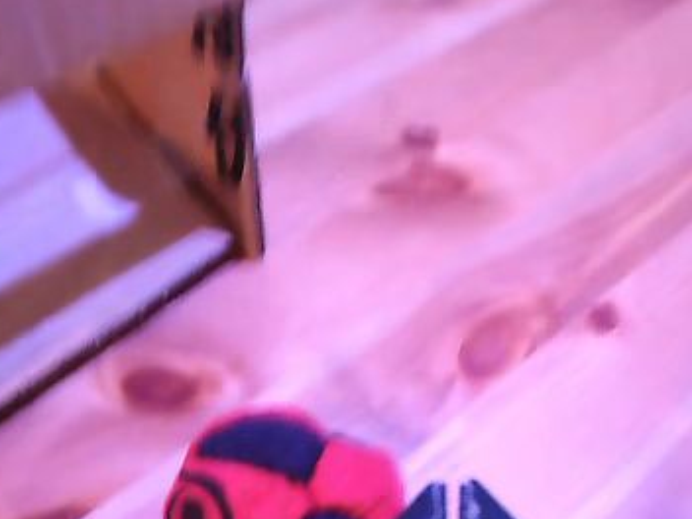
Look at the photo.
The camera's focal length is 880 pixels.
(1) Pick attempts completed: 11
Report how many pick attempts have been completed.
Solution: So far, 11 pick attempts have been completed.
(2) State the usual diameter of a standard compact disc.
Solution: A standard compact disc is about 12 centimetres across.
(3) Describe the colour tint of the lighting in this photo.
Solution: The lighting gives the scene a strong pink and purple tint.
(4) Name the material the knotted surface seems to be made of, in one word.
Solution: Wood
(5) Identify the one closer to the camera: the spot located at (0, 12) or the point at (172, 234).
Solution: The spot located at (0, 12)
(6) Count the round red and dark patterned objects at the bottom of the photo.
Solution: Just one
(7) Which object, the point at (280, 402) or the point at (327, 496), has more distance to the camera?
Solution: The point at (280, 402)
